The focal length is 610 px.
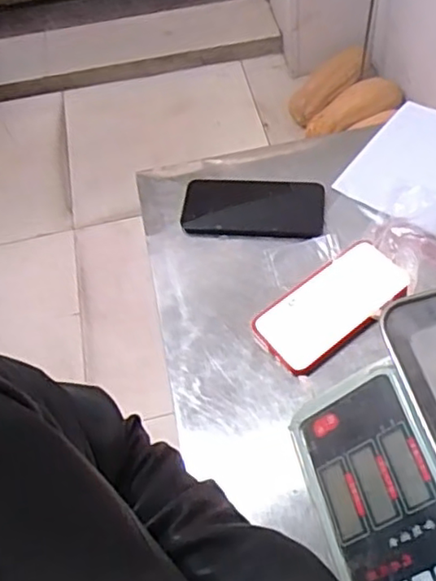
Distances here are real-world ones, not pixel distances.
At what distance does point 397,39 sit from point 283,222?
1.23 metres

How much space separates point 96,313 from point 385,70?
3.460 ft

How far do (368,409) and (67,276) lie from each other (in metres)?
1.26

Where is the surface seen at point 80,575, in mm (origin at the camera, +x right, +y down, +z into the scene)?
(-45, 96, 221)

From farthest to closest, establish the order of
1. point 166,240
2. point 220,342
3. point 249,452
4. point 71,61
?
point 71,61, point 166,240, point 220,342, point 249,452

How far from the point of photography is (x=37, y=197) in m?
1.80

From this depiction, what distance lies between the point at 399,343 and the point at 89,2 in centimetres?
202.6

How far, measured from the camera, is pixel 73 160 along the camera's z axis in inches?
71.86

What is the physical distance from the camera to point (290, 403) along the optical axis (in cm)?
57.3

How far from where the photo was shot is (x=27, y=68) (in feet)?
6.64

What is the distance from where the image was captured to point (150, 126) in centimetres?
187.3

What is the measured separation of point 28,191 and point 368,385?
152.4 cm

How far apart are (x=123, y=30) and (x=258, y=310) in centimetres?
165.5

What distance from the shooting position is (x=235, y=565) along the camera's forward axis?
0.31 metres

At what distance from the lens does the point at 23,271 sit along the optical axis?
1.65 metres

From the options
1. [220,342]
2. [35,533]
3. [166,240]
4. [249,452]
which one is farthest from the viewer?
[166,240]

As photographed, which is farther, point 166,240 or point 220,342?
point 166,240

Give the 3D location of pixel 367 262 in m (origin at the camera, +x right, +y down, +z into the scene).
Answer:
(0.157, -0.029, 0.625)

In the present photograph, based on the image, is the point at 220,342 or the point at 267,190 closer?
the point at 220,342

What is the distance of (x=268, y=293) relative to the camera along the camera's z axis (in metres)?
0.64

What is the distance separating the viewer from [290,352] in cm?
59.1

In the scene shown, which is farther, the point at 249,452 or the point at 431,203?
the point at 431,203

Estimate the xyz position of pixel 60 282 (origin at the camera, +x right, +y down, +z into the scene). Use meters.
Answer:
(-0.395, -0.024, 1.628)
